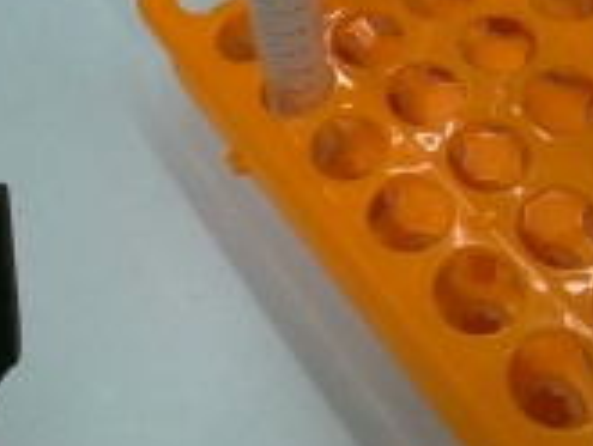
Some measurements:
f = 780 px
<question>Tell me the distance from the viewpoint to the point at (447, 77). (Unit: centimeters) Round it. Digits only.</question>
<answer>19</answer>
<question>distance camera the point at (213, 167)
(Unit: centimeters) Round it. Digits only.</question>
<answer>24</answer>
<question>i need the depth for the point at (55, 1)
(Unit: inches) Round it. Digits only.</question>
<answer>11</answer>
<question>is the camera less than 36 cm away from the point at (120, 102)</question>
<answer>Yes.</answer>
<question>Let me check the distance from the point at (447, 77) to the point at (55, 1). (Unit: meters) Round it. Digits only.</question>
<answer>0.17</answer>
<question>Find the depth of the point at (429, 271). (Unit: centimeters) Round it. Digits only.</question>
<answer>16</answer>
